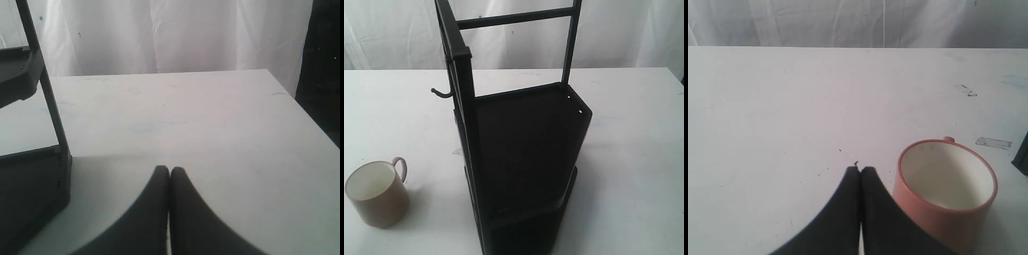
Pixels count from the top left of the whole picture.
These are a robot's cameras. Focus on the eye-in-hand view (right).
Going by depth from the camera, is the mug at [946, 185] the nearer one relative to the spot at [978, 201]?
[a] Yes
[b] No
b

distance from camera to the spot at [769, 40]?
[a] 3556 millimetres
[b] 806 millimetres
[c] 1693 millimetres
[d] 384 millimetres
b

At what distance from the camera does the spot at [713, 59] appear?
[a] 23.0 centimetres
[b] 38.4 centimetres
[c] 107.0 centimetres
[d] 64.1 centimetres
d

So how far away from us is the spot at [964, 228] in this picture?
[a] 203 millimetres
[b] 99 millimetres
a

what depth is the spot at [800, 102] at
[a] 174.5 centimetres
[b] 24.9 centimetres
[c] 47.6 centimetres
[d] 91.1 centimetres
c

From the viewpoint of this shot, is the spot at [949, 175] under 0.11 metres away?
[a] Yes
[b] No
b

